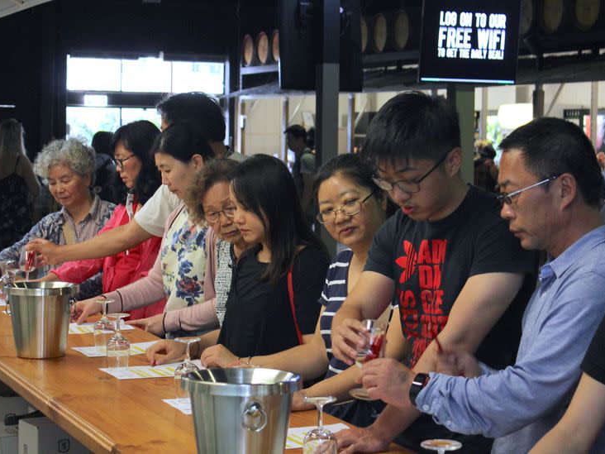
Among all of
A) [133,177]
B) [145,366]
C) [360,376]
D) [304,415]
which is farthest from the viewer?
[133,177]

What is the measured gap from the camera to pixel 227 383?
2.00 m

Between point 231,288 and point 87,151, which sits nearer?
point 231,288

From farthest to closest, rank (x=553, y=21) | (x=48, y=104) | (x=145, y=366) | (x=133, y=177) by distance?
(x=48, y=104) → (x=553, y=21) → (x=133, y=177) → (x=145, y=366)

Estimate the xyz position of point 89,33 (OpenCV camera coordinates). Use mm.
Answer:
(-3494, -3176, 15984)

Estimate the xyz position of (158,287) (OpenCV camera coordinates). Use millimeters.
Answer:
(-684, 286, 4619)

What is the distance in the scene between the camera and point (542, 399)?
7.07 feet

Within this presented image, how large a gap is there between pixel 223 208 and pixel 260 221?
1.23ft

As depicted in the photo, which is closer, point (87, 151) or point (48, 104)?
point (87, 151)

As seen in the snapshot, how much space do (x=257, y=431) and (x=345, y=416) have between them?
3.18 feet

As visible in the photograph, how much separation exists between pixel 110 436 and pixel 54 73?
45.6ft

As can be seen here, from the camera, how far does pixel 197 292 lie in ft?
13.6

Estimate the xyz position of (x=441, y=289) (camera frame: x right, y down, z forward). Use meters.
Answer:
(0.36, 0.16, 2.54)

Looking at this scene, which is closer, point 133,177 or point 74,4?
point 133,177

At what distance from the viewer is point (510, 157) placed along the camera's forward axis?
2.34m

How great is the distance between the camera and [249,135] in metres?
17.1

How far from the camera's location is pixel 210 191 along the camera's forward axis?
374cm

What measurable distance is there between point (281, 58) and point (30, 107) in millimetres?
10463

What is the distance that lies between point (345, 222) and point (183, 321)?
120 centimetres

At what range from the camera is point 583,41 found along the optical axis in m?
9.34

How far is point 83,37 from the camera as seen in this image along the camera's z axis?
15936 mm

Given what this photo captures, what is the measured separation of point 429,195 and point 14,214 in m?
7.70

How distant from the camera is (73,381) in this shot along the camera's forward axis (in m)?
3.19
